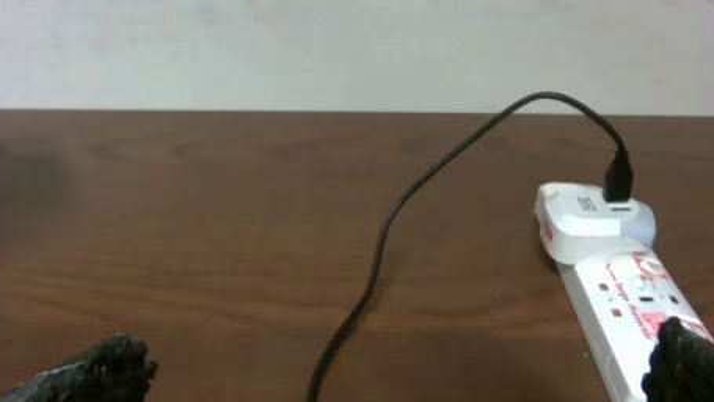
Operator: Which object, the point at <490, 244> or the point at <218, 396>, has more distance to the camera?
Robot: The point at <490, 244>.
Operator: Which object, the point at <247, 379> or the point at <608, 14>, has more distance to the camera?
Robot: The point at <608, 14>.
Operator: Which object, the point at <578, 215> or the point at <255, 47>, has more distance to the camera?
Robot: The point at <255, 47>.
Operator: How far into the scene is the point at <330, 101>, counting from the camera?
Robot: Roughly 24.4 in.
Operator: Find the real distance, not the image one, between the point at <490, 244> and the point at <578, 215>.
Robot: Roughly 3.5 in.
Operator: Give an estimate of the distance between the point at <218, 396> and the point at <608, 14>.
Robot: Roughly 21.1 in.
